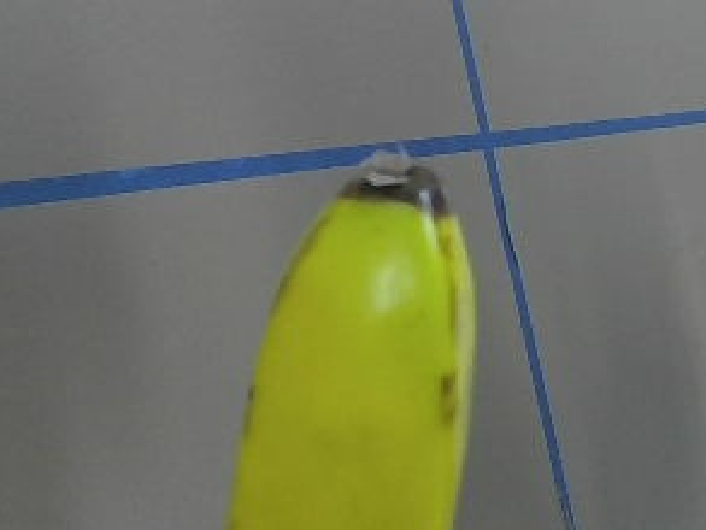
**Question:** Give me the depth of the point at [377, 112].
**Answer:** About 59.5 cm from the camera.

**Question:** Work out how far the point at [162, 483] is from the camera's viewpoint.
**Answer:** That's 46.0 cm.

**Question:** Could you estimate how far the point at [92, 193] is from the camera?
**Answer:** It's 45.2 cm away.

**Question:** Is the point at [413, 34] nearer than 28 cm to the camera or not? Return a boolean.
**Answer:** False

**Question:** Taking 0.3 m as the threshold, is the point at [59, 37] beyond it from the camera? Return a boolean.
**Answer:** True

